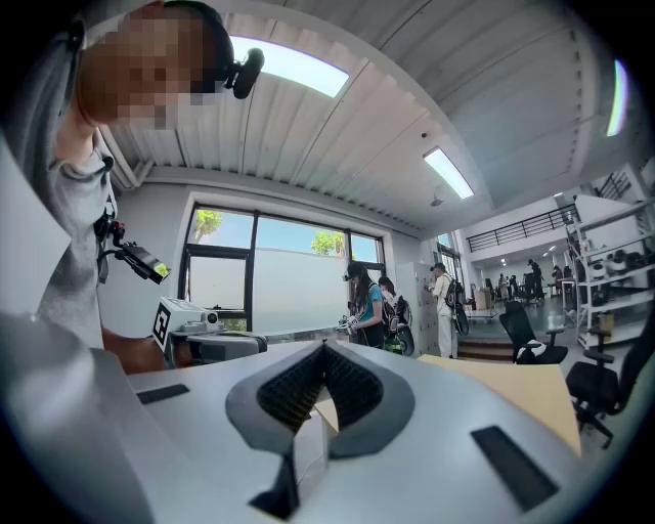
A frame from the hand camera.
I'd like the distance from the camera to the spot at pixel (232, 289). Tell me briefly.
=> 6.1 feet.
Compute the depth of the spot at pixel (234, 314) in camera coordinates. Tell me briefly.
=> 5.9 feet, roughly.
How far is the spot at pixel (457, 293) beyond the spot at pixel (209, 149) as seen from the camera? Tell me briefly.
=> Around 2.2 feet, I think.
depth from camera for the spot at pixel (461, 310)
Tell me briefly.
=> The spot at pixel (461, 310) sits about 6.2 feet away.
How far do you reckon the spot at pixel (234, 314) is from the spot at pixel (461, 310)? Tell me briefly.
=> Just about 10.7 feet.
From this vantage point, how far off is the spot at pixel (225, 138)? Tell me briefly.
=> 3.9 feet from the camera.
